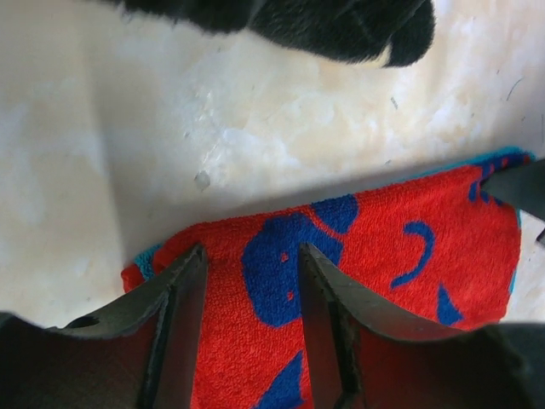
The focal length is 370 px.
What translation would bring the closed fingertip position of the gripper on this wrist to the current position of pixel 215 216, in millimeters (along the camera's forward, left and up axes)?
(5, 15, 14)

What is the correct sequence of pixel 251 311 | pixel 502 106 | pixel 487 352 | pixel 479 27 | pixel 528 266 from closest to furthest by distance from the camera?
pixel 487 352
pixel 251 311
pixel 479 27
pixel 502 106
pixel 528 266

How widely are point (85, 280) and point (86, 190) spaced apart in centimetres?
3.5

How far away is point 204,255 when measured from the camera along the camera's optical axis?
0.455 feet

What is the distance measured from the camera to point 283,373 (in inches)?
7.27

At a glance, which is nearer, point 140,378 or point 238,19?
point 140,378

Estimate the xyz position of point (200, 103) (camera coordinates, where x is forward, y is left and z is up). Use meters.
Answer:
(0.136, 0.027, 0.038)

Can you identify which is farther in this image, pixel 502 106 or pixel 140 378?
pixel 502 106

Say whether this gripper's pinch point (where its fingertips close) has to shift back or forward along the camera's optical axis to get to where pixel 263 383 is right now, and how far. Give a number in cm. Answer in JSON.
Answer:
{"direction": "forward", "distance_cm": 3.1}

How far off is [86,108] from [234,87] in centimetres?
5.4

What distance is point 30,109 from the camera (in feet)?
0.356

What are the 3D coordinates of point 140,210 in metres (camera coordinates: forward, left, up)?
(0.136, 0.050, -0.002)

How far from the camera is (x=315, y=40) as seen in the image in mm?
126

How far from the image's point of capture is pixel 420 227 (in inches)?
8.30

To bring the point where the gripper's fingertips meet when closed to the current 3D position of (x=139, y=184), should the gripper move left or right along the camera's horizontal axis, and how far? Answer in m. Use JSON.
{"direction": "left", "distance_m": 0.040}

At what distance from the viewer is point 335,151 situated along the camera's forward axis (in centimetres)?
17.6

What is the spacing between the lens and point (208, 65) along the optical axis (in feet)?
0.436

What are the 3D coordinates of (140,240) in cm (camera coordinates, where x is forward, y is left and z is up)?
(14.0, 5.1, -1.4)

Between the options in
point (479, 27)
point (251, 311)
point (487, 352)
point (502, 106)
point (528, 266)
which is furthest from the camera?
point (528, 266)

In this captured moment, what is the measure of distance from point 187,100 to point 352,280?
3.33 inches

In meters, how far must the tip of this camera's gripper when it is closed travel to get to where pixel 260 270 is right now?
0.018

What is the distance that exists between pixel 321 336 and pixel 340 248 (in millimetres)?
87

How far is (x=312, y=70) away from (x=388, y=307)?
0.349ft

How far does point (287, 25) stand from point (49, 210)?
3.93 inches

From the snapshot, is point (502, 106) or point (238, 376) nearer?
point (238, 376)

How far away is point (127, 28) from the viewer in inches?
4.55

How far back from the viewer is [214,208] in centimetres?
15.2
